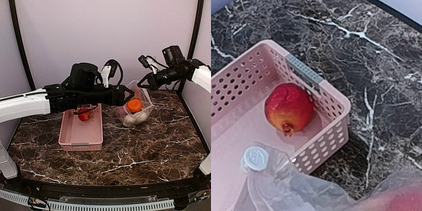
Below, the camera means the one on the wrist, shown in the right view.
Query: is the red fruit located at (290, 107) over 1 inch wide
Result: Yes
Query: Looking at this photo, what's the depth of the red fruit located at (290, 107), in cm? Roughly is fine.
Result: 42 centimeters, roughly.
